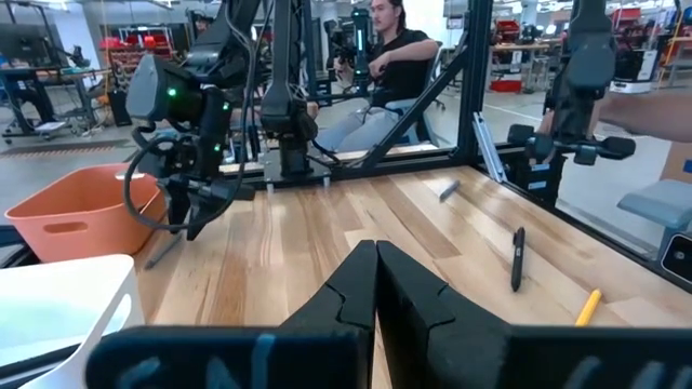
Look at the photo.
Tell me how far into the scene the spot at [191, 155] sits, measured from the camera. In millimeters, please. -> 444
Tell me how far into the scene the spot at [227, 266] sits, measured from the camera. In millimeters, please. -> 441
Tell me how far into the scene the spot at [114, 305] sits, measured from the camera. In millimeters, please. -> 269
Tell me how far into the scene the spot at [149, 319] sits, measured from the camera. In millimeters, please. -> 359
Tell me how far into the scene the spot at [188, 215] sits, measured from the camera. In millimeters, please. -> 471
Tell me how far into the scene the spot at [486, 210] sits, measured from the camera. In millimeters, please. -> 553
